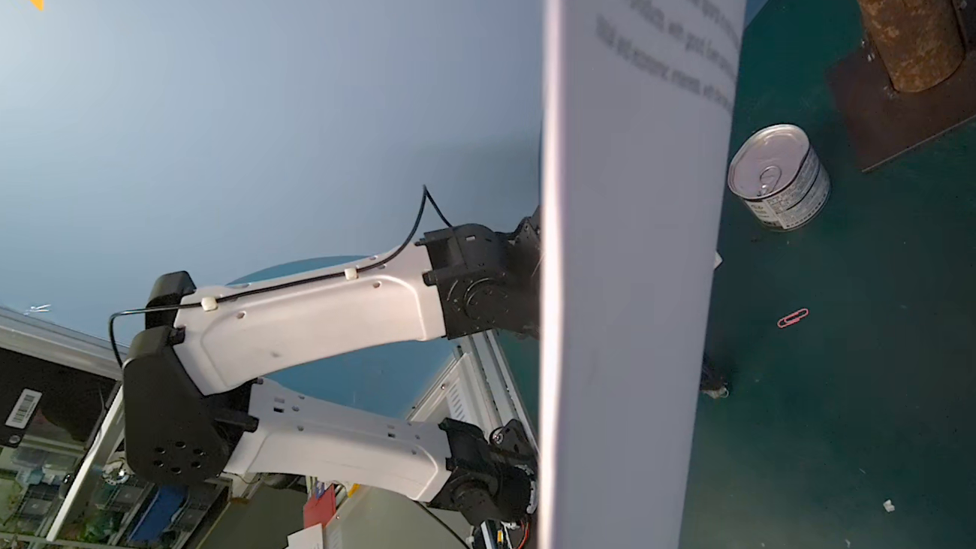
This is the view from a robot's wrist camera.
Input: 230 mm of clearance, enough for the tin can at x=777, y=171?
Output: Yes.
